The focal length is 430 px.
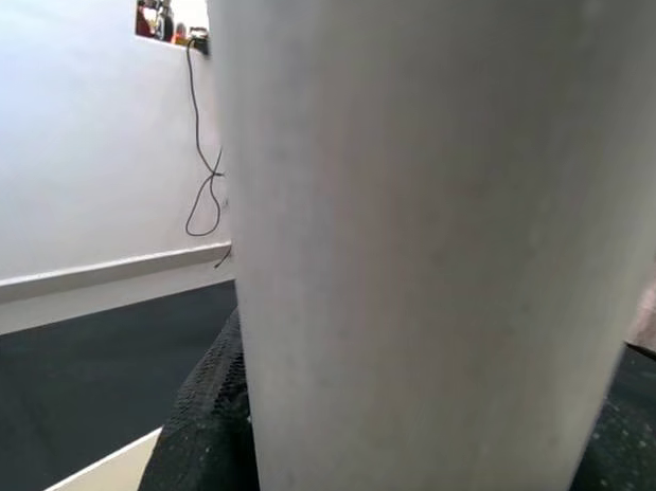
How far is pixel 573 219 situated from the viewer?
4.3 cm

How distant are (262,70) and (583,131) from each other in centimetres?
3.1

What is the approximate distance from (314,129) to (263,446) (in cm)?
4.4

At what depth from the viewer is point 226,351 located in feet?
0.23

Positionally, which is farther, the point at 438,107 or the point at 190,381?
the point at 190,381

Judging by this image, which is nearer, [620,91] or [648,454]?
[620,91]

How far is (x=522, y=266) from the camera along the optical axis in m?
0.04

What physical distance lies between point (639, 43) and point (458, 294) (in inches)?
1.10

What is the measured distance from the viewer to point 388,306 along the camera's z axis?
0.05 meters

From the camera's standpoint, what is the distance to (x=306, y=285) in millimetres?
49

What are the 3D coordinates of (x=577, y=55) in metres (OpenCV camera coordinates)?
(0.022, -0.017, 0.038)

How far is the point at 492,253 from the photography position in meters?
0.04

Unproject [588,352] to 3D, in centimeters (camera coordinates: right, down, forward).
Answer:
(3.2, 1.3, 5.3)

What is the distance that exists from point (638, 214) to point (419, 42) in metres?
0.03

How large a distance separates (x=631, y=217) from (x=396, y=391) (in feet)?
0.11

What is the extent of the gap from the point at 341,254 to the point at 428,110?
0.02 m

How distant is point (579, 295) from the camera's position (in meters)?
0.05

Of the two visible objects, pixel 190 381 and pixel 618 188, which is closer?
pixel 618 188

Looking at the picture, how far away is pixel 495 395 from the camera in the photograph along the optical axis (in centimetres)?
5.2

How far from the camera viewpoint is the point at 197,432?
59 mm

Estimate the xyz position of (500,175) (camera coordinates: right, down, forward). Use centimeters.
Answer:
(1.6, -0.7, 4.1)
